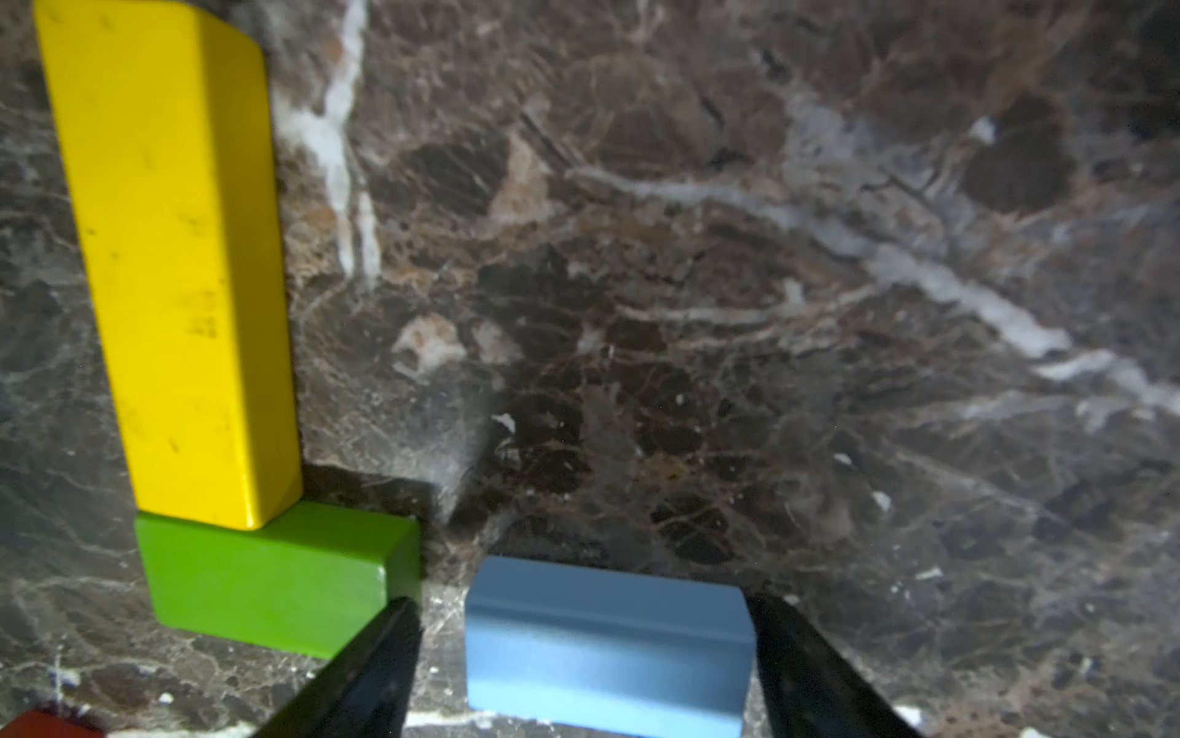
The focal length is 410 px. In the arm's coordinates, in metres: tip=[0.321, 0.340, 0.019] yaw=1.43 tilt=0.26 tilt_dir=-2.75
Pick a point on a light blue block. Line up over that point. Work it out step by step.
Light blue block: at (606, 646)
Spot straight below the gripper: (586, 613)
Offset right in the image ≈ 0.005 m
Offset up in the image ≈ 0.007 m (measured in the arm's xy plane; from this camera angle, the point appears below the landing spot)
Image right, in the arm's axes = (cos(yaw), sin(yaw)) = (cos(1.43), sin(1.43)) = (0.140, 0.990)
Image up, in the arm's axes = (-sin(yaw), cos(yaw)) = (-0.990, 0.140)
Move = offset right × image right + offset up × image up = 0.005 × (0.140, 0.990) + 0.007 × (-0.990, 0.140) = (-0.006, 0.006) m
New position = tip + move = (0.321, 0.340) + (-0.006, 0.006) = (0.315, 0.346) m
Distance to move = √((-0.006)² + 0.006²) = 0.008 m
Lined up to begin with (within 0.02 m)? 0.008 < 0.02, so yes
